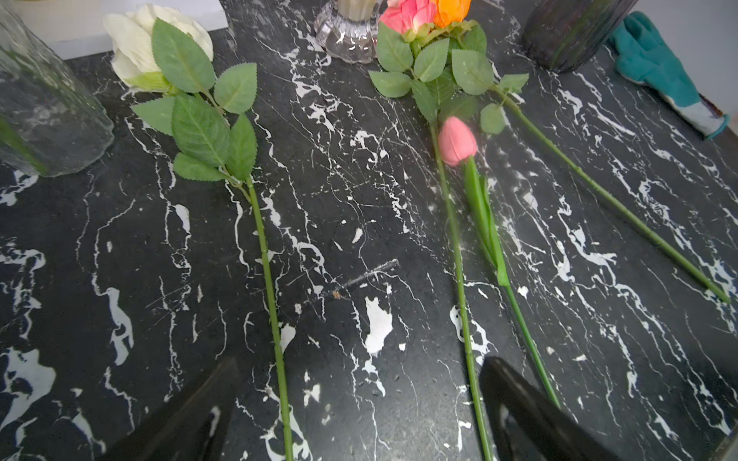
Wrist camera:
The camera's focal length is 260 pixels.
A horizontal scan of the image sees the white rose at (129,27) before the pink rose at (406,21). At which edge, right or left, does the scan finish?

Right.

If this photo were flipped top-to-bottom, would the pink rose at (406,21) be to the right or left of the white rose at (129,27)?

Right.

